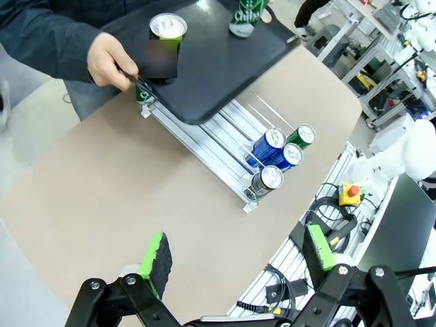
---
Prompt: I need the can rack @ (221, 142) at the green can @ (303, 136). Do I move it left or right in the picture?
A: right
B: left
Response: A

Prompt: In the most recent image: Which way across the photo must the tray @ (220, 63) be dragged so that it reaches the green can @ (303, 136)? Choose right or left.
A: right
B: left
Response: A

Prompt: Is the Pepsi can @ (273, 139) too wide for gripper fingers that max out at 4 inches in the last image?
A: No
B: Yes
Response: A

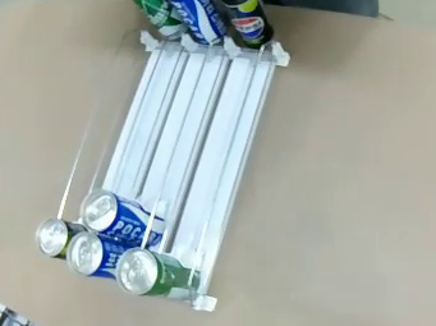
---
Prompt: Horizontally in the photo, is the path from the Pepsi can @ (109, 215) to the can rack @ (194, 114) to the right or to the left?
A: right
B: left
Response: A

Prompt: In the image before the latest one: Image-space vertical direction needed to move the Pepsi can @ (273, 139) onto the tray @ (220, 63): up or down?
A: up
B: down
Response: A

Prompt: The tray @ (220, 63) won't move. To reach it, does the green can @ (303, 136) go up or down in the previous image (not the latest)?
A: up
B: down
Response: A

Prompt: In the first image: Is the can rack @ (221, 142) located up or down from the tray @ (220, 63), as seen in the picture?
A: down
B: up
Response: A

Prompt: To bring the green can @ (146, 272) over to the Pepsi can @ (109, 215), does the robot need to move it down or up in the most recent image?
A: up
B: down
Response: A

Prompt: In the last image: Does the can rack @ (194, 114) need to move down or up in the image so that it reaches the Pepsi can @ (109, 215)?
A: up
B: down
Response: B

